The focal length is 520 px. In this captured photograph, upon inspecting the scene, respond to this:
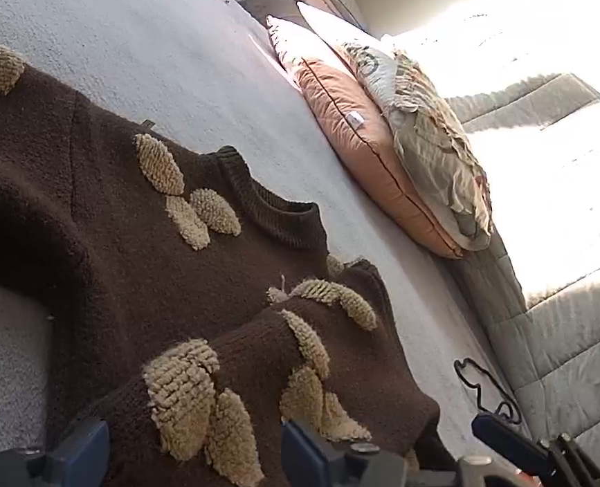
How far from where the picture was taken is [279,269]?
395 millimetres

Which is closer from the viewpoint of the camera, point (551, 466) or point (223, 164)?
point (551, 466)

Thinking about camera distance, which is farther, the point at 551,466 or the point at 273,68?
the point at 273,68

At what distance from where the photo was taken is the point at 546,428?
852mm

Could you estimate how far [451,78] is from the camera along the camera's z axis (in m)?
1.48

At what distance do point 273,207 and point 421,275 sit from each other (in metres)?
0.53

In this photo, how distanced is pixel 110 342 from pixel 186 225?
14.0cm

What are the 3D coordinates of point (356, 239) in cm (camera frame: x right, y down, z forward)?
(7.5, -0.7, 68.7)

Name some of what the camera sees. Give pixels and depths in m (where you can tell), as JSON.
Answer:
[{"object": "black cable", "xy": [488, 389]}, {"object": "dark brown knit sweater", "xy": [37, 195], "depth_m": 0.202}]

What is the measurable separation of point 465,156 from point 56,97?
0.83m

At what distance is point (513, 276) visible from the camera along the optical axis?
104.9 centimetres

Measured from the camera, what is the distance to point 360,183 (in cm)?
94.3

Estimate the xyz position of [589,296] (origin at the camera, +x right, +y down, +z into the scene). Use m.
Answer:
(0.611, 0.088, 0.945)

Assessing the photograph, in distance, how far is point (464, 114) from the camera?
1366 mm

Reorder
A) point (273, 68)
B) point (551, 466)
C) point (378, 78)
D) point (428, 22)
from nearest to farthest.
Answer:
1. point (551, 466)
2. point (378, 78)
3. point (273, 68)
4. point (428, 22)

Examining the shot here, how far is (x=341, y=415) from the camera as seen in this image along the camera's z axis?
29.3cm

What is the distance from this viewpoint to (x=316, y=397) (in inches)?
10.91

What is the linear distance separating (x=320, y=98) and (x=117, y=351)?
895 mm
